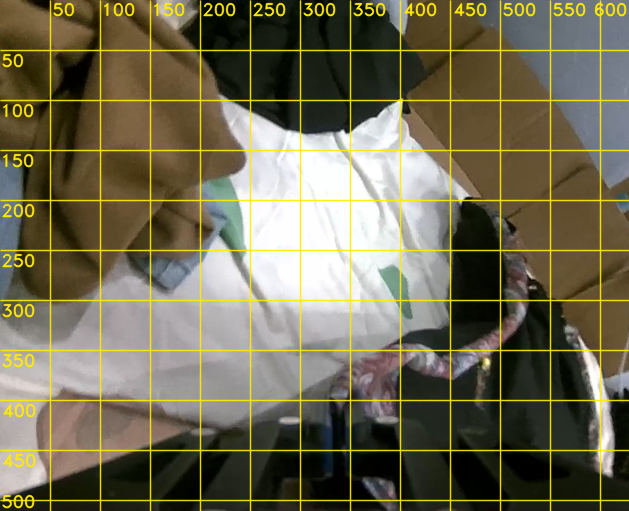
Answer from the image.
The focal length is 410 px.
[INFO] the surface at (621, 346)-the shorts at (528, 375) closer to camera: the shorts at (528, 375)
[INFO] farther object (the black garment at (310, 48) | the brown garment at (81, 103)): the black garment
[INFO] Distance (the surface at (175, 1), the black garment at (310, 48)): 14.0 cm
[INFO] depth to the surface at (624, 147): 54.5 cm
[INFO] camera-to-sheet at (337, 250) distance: 33.6 cm
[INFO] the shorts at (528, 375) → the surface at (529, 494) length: 43.8 cm
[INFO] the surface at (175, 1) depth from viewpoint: 30.3 cm
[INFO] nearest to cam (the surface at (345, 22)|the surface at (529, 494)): the surface at (529, 494)
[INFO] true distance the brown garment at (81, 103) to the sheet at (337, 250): 24.7 cm
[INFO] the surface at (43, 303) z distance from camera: 17.8 cm
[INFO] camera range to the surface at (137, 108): 12.7 cm
